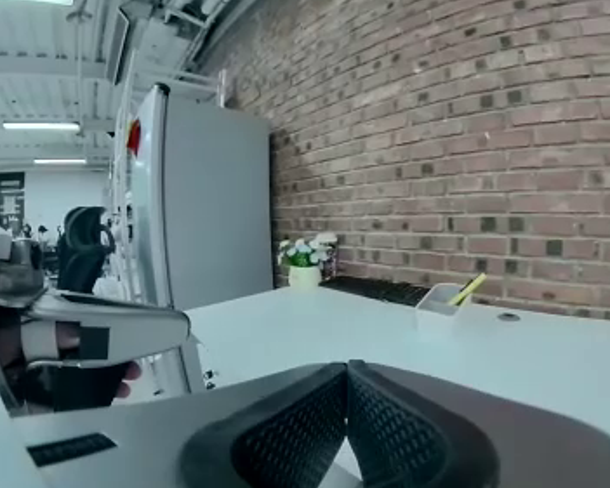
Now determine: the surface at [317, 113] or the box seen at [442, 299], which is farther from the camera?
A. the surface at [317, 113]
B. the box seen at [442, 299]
A. the surface at [317, 113]
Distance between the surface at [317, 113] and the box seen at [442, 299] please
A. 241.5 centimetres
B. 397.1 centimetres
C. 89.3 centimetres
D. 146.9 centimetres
C. 89.3 centimetres
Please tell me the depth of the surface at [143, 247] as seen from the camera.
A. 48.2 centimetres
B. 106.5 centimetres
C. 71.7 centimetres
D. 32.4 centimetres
B. 106.5 centimetres
